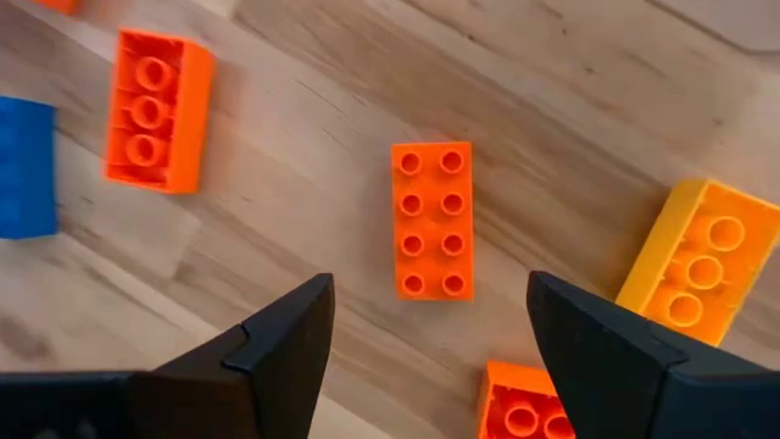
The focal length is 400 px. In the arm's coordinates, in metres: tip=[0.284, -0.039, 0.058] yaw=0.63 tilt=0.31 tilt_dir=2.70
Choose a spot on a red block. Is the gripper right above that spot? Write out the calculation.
Red block: at (432, 220)
Going straight down, the gripper lands at: (441, 256)
Error right in the image ≈ -0.004 m
Error up in the image ≈ 0.015 m
Image right, in the arm's axes = (cos(yaw), sin(yaw)) = (cos(0.63), sin(0.63)) = (0.808, 0.589)
Image up, in the arm's axes = (-sin(yaw), cos(yaw)) = (-0.589, 0.808)
Move = error right · image right + error up · image up = -0.004 · (0.808, 0.589) + 0.015 · (-0.589, 0.808) = (-0.012, 0.010) m
Target = tip + move = (0.284, -0.039) + (-0.012, 0.010) = (0.272, -0.029) m
Length of the move = √((-0.012)² + 0.010²) = 0.016 m
Lined up (within 0.02 m)? 0.016 < 0.02, so yes
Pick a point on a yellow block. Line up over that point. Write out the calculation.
Yellow block: at (689, 264)
Going straight down, the gripper lands at: (441, 256)
Error right in the image ≈ 0.094 m
Error up in the image ≈ -0.002 m
Image right, in the arm's axes = (cos(yaw), sin(yaw)) = (cos(0.63), sin(0.63)) = (0.808, 0.589)
Image up, in the arm's axes = (-sin(yaw), cos(yaw)) = (-0.589, 0.808)
Move = error right · image right + error up · image up = 0.094 · (0.808, 0.589) + (-0.002) · (-0.589, 0.808) = (0.077, 0.054) m
Target = tip + move = (0.284, -0.039) + (0.077, 0.054) = (0.361, 0.015) m
Length of the move = √(0.077² + 0.054²) = 0.094 m
Lined up to begin with (within 0.02 m)? 0.094 ≥ 0.02, so no
